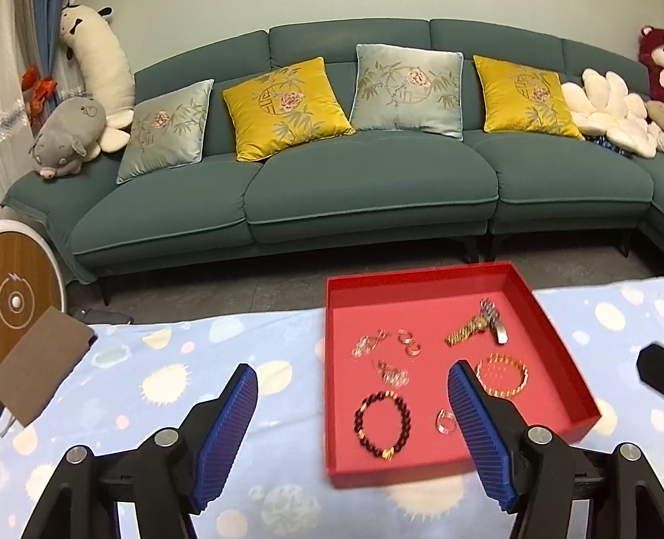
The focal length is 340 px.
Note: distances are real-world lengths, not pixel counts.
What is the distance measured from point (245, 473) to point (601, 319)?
18.31 inches

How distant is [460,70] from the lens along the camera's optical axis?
109.1cm

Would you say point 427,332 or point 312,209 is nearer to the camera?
point 427,332

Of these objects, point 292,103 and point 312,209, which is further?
point 292,103

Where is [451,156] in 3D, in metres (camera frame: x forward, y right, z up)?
(0.921, 0.348, 0.340)

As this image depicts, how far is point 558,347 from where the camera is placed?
282mm

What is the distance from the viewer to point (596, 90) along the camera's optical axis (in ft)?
3.340

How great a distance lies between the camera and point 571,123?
99.4 centimetres

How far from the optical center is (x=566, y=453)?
2.25 inches

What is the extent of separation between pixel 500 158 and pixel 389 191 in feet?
1.263

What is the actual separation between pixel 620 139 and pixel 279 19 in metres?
1.542

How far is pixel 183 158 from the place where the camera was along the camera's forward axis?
1.141m

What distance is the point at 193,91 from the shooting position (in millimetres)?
1170

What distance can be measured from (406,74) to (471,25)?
530mm

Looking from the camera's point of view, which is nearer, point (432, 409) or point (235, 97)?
point (432, 409)

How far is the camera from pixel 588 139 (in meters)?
0.990

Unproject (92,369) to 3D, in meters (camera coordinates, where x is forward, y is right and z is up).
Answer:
(0.384, -0.349, -0.138)

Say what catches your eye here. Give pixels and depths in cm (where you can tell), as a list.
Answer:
- brown card [42, 370]
- gold watch [467, 332]: 36.6 cm
- ring [445, 421]
- red tray [579, 398]: 23.7 cm
- gold chain bracelet [502, 374]
- dark bead bracelet [384, 425]
